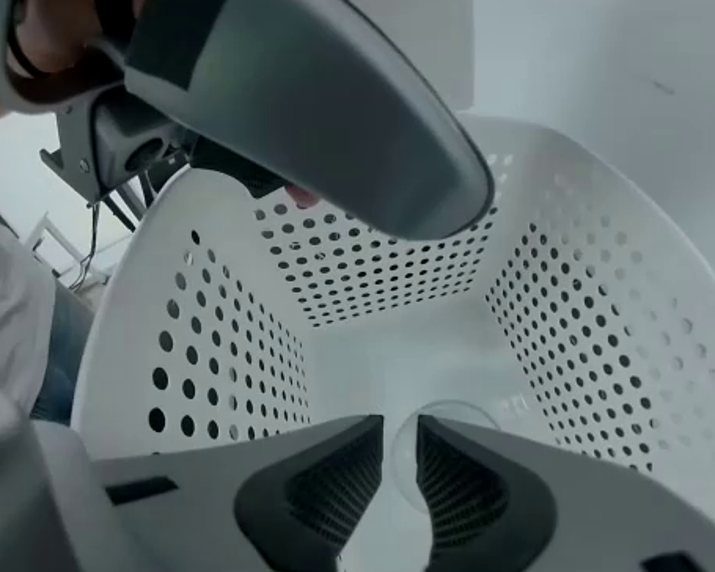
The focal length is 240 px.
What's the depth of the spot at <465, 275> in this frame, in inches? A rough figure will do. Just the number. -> 9
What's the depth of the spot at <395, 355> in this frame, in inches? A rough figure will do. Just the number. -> 10
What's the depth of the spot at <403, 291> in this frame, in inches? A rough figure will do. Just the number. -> 9
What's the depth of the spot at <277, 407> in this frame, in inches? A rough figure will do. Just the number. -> 7
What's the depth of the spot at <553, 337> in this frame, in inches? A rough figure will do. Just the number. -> 6
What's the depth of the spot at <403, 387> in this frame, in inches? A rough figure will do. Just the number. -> 9
